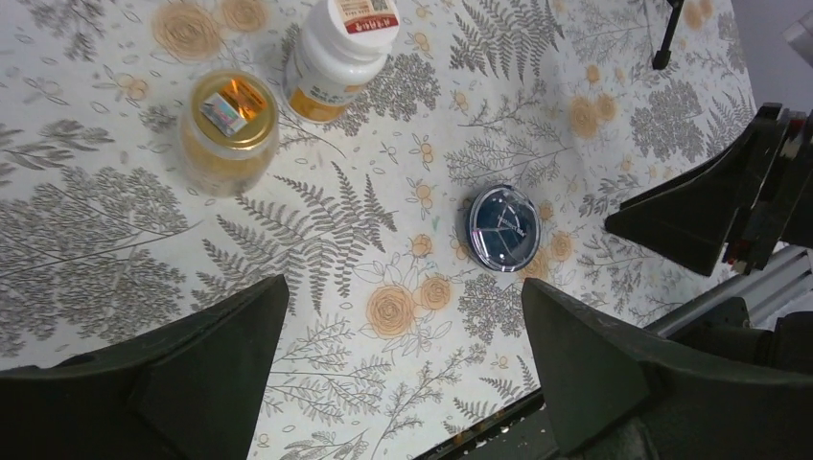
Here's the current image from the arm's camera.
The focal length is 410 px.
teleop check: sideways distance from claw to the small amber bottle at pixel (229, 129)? The left/right gap between the gripper fingers and the small amber bottle at pixel (229, 129) measures 7.9 cm to the left.
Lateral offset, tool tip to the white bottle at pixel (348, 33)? Taken left-right from the claw, the white bottle at pixel (348, 33) is located 2.8 cm to the left.
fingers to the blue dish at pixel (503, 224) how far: Right now, the blue dish is 21.4 cm from the gripper tips.
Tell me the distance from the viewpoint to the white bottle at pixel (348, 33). The white bottle at pixel (348, 33) is at a depth of 20.5 cm.
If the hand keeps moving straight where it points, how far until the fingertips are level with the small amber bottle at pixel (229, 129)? Along where the gripper points, the separation between its tips and the small amber bottle at pixel (229, 129) is 7.3 cm.
